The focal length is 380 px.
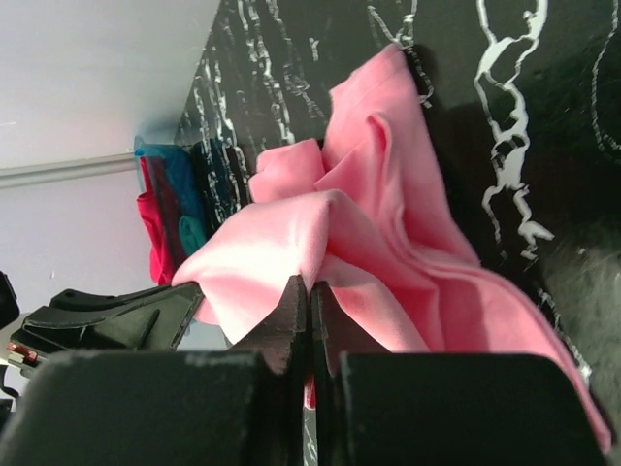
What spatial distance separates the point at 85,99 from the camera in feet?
1.670

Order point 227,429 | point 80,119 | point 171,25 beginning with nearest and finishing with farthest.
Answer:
point 227,429
point 171,25
point 80,119

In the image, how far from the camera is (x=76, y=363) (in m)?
0.034

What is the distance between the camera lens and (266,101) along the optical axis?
13.56 inches

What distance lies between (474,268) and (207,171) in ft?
1.634

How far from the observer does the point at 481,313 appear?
0.558 feet

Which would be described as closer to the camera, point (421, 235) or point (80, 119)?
point (421, 235)

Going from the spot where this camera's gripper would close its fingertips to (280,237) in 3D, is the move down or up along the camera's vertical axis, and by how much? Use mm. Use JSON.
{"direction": "up", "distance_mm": 19}

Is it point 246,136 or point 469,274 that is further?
point 246,136

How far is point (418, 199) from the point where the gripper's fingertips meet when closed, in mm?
73

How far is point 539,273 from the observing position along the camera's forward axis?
0.154 m

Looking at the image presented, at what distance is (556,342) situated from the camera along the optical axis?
0.151 meters

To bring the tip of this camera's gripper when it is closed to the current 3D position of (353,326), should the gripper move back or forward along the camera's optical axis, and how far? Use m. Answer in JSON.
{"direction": "back", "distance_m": 0.054}

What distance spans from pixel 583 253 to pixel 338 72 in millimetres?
173

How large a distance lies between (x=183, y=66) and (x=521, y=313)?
50.0cm

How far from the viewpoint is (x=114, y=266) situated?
0.768 metres

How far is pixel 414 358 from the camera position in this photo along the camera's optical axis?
0.034 metres

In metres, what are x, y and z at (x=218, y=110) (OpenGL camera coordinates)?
(-0.119, 0.158, -0.470)

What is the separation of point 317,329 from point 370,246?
8.2cm

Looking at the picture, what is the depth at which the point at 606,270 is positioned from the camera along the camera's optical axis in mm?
132

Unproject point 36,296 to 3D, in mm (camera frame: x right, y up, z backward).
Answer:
(-521, -111, -704)

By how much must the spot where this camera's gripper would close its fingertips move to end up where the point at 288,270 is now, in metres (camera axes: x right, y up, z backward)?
(-0.009, 0.005, -0.012)

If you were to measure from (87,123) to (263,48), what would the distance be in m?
0.406

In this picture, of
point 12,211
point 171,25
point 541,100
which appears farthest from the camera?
point 12,211

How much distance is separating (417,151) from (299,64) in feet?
0.469

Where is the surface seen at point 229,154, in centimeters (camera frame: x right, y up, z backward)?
(-10.6, 10.3, -47.3)
